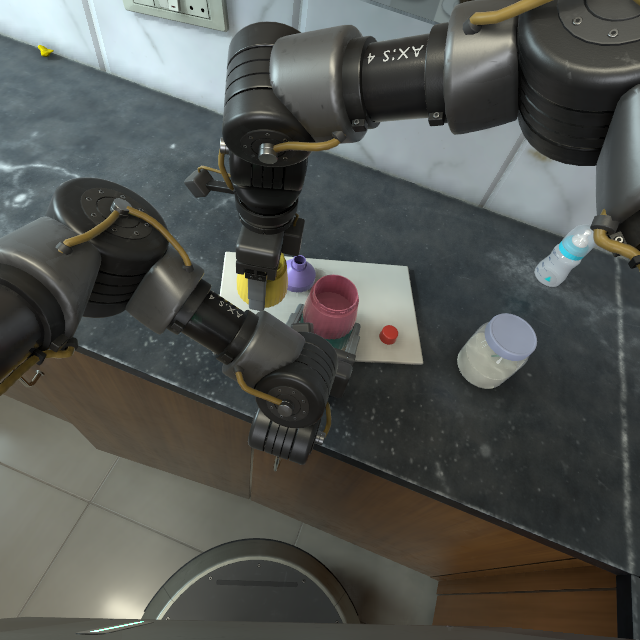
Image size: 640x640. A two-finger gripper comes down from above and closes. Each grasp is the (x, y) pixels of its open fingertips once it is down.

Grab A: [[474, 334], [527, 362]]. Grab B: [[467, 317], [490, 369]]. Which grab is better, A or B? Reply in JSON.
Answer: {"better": "A", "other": "slips"}

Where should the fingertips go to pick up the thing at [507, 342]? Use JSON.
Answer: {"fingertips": [[479, 323], [527, 365]]}

